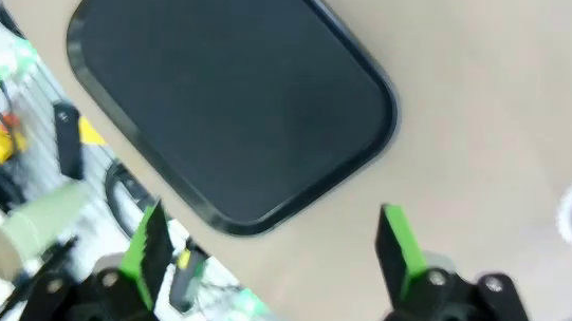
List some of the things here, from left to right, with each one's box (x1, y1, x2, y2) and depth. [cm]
1. black remote control: [54, 102, 84, 180]; 64.4 cm
2. yellow plastic object: [78, 116, 106, 146]; 62.5 cm
3. yellow plastic object: [177, 249, 190, 270]; 62.7 cm

